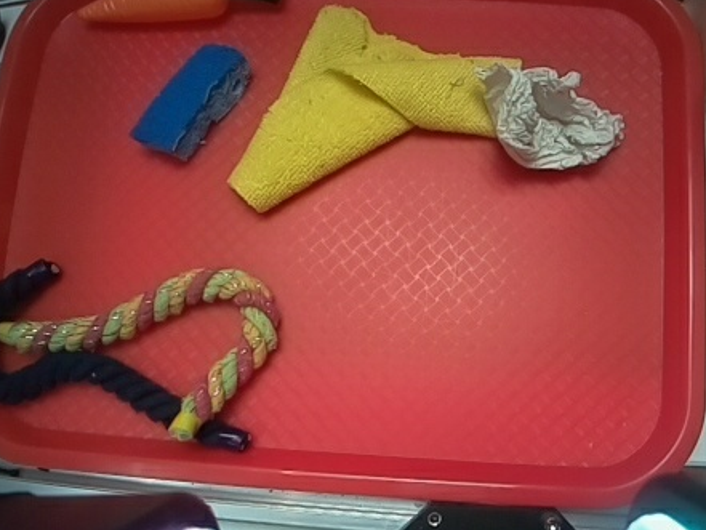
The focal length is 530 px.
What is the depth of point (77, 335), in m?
0.281
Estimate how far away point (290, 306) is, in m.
0.297
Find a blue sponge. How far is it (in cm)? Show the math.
Location: (192, 100)
Edges: (153, 150), (237, 51)
Size in the image = √((237 − 153)² + (150 − 51)²) = 130 px
True size ≈ 7.4 cm
Distance = focal length × true size ÷ size in the image = 530 × 7.4 ÷ 130 = 30.2 cm
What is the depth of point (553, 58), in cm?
30.8
